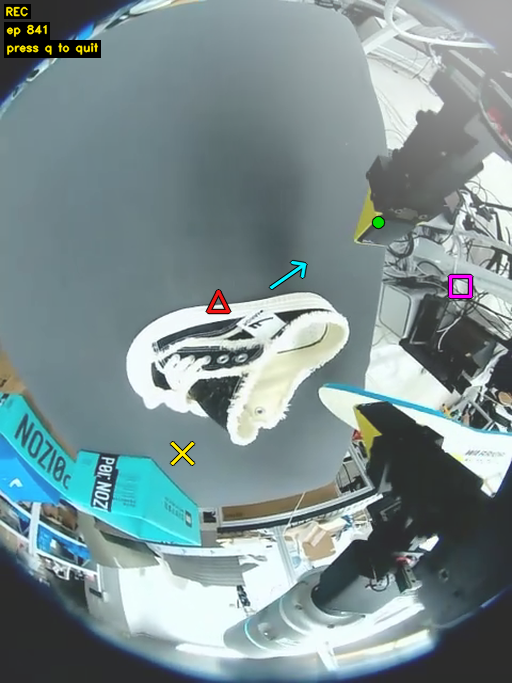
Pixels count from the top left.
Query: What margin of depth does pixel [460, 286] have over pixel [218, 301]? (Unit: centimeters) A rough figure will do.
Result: 59 centimeters
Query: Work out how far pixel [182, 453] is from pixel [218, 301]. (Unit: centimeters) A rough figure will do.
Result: 32 centimeters
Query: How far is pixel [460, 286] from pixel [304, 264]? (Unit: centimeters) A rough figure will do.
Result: 113 centimeters
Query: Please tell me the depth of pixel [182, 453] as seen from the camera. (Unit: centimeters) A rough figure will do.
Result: 37 centimeters
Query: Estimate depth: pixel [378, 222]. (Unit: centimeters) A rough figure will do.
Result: 7 centimeters
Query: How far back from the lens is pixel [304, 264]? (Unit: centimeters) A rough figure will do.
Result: 25 centimeters
